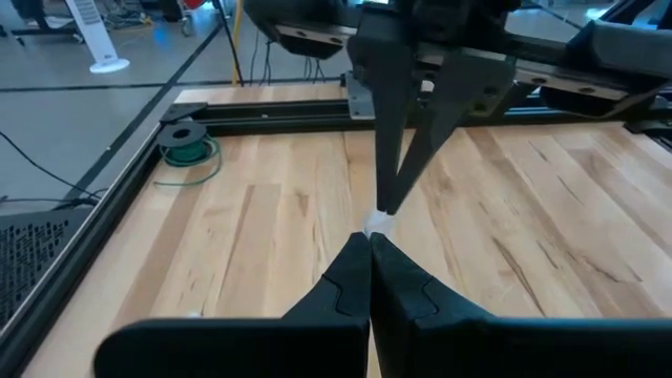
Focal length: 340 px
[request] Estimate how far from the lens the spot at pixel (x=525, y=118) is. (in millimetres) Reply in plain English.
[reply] The spot at pixel (x=525, y=118) has a depth from the camera of 528 mm.
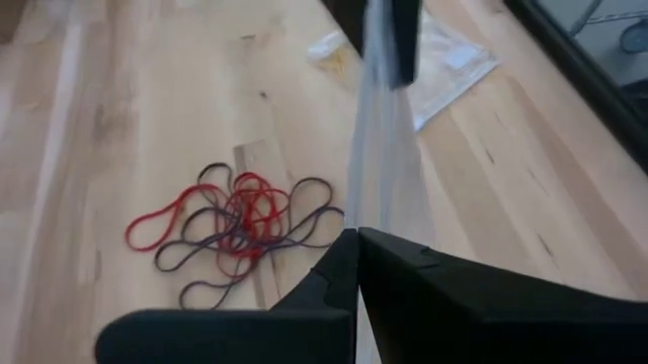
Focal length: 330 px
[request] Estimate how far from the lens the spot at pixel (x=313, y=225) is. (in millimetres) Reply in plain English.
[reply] The spot at pixel (x=313, y=225) has a depth from the camera of 272 mm.
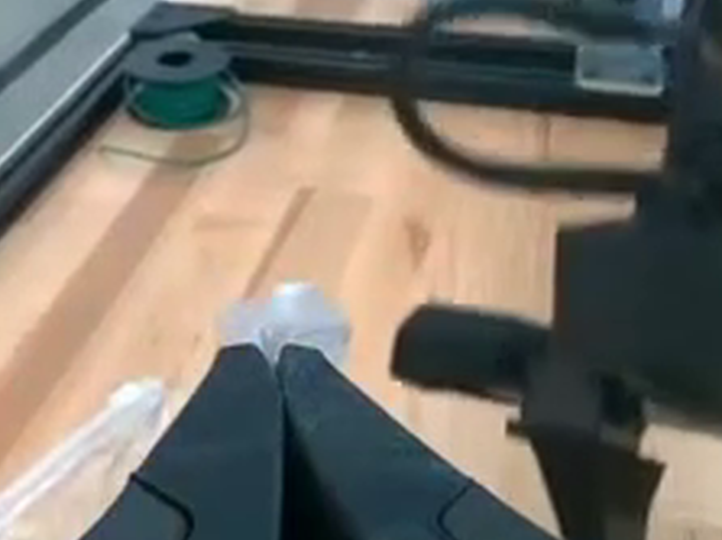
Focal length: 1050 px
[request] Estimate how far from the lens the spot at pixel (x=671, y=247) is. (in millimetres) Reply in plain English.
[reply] The spot at pixel (x=671, y=247) has a depth from the camera of 263 mm.
